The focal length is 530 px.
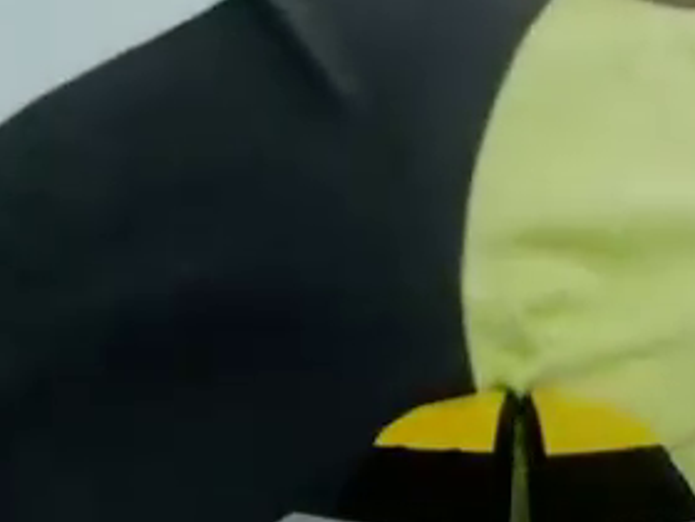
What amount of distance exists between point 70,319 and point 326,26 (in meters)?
0.11

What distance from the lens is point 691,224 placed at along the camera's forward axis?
144mm

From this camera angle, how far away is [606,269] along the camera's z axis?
0.14m

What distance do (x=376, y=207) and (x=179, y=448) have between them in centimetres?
7.9

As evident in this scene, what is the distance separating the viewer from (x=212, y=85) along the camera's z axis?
14.3 centimetres

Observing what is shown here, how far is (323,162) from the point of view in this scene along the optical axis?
0.460ft

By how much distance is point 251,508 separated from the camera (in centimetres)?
11.3

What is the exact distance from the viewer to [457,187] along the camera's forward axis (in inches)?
5.62

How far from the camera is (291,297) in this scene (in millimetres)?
128

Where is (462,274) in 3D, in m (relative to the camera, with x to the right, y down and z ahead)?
(0.029, 0.004, 0.134)

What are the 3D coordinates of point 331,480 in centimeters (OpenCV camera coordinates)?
(-0.7, 5.1, 11.8)

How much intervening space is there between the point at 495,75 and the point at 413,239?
65 mm

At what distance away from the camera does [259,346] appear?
0.406 feet

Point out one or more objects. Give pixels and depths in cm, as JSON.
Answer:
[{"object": "garment", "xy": [443, 234], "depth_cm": 13.8}]

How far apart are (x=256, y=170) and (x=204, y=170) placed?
0.01 metres

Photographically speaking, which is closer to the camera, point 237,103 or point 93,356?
point 93,356
